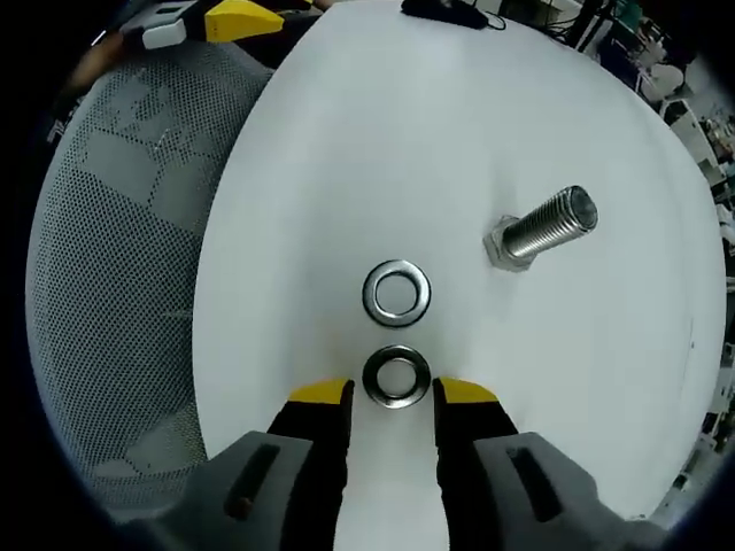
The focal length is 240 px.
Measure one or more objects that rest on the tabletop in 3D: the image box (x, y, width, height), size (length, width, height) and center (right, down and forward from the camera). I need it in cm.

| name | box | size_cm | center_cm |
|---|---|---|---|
| silver hex bolt | [483, 186, 115, 86] | [2.7, 2.7, 6.7] | [7.4, -1.9, 9.2] |

